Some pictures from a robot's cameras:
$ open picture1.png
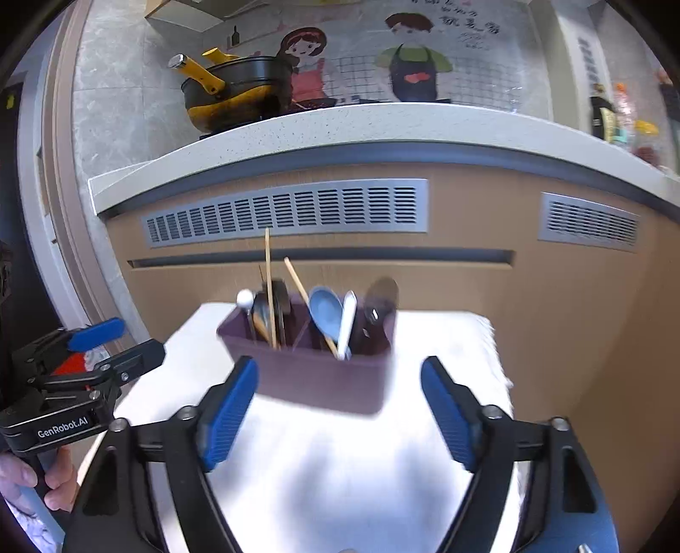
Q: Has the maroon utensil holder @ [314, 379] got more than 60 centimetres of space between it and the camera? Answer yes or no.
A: no
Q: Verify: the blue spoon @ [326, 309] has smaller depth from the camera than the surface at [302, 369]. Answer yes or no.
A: no
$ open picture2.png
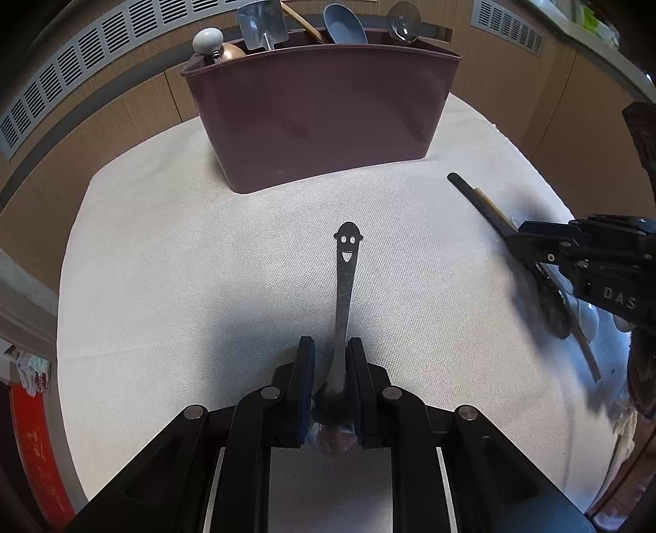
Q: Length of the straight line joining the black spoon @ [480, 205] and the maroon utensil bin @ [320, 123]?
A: around 13.8 centimetres
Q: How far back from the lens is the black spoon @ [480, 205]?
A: around 17.2 centimetres
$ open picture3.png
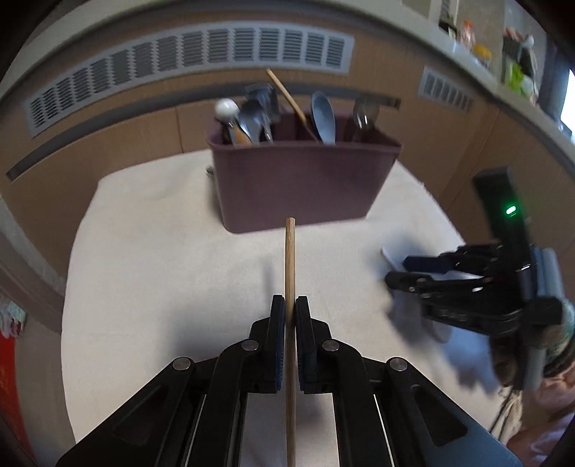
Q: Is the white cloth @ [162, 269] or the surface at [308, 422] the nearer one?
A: the surface at [308, 422]
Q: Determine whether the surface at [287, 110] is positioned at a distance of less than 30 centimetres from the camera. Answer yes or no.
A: yes
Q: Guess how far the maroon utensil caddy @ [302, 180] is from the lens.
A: around 19.3 centimetres
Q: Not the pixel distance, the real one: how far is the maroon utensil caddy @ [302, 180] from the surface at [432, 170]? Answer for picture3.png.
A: around 62.0 centimetres
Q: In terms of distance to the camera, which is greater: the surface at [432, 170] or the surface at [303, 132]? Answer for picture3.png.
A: the surface at [432, 170]
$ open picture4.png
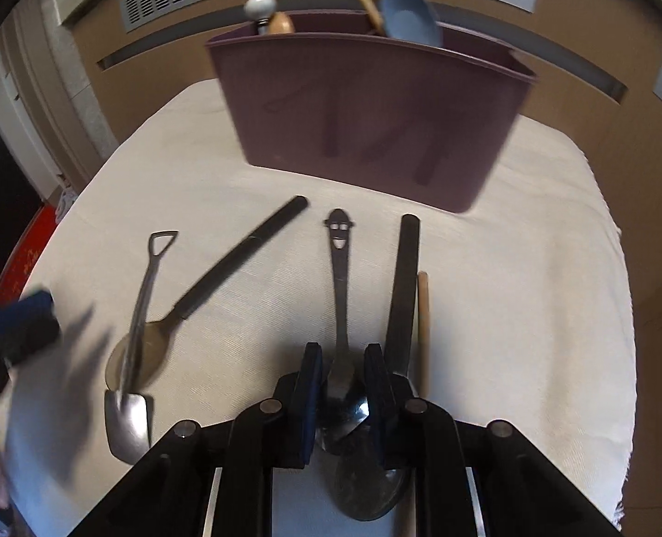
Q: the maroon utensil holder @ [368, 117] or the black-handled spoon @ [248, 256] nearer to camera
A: the maroon utensil holder
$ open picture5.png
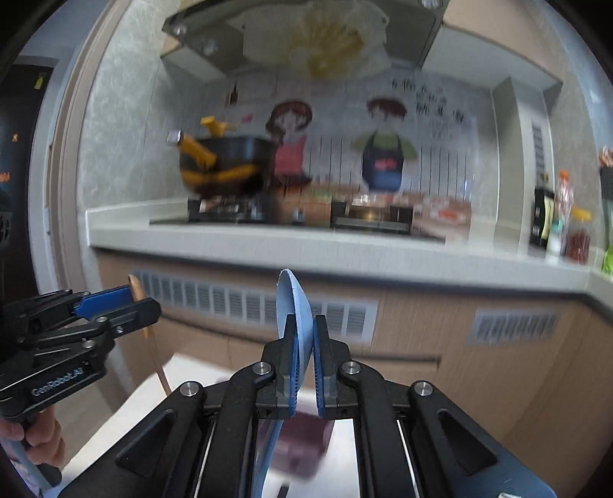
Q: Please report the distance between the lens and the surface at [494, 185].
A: around 72.6 centimetres
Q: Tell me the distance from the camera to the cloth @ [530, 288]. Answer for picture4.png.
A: around 13.9 centimetres
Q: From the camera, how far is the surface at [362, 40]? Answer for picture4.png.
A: around 9.8 centimetres
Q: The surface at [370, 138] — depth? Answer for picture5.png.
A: around 81.0 centimetres
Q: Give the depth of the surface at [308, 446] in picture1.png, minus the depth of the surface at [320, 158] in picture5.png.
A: -62.7 centimetres
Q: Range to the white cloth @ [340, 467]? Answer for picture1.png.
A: around 22.0 centimetres
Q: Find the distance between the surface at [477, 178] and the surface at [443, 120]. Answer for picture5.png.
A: around 27.5 centimetres
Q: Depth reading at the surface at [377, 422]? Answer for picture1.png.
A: around 26.5 centimetres
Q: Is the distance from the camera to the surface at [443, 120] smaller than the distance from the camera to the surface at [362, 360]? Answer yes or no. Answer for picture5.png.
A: no
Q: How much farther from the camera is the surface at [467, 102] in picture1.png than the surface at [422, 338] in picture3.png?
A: 47.1 centimetres
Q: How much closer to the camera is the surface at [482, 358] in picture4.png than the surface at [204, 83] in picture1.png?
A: 24.4 centimetres
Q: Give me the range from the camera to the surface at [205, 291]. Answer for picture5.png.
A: around 44.5 centimetres
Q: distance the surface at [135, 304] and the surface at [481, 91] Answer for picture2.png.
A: around 66.0 centimetres
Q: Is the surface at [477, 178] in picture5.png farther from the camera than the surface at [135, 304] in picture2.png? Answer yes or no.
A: yes
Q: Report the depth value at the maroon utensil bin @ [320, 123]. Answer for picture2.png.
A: around 14.4 centimetres
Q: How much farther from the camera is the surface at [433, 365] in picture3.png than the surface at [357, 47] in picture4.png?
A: 5.3 centimetres
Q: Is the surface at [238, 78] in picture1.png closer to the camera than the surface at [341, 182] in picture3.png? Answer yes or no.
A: no
